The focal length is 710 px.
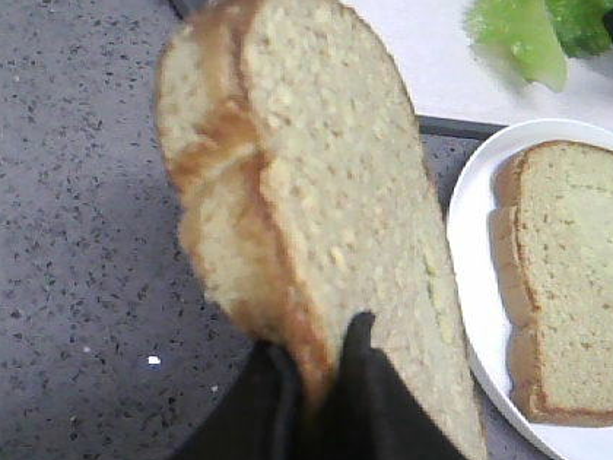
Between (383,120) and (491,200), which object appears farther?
(491,200)

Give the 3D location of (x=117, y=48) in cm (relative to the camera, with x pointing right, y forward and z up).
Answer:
(-8.1, 30.9, 7.7)

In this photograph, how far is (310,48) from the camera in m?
0.13

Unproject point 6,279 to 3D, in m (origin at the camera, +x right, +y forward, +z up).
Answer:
(-0.104, 0.252, -0.017)

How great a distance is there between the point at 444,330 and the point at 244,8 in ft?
0.28

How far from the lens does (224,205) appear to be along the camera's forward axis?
11.4 centimetres

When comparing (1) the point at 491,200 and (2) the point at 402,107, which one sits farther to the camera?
(1) the point at 491,200

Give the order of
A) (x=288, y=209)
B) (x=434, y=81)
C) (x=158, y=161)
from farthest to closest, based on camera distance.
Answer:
(x=434, y=81) > (x=158, y=161) > (x=288, y=209)

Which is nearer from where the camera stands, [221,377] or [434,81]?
[221,377]

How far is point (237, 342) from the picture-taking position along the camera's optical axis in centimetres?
27.4

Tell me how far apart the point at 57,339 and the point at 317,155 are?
160 mm

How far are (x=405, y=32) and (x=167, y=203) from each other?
0.17 meters

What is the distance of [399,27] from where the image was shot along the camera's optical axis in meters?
0.38

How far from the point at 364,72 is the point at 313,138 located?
0.04 metres

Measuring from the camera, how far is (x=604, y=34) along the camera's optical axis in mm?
420

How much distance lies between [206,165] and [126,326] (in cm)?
15.9

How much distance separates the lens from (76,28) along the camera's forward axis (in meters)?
0.31

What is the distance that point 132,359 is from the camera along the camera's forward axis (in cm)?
25.6

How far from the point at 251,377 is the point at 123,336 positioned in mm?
165

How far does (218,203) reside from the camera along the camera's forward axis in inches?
4.51

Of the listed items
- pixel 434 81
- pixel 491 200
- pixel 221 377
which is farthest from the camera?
pixel 434 81

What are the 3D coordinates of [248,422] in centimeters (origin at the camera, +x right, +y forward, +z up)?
(-0.7, 9.1, -2.4)

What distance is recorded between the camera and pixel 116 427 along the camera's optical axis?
24.5 cm
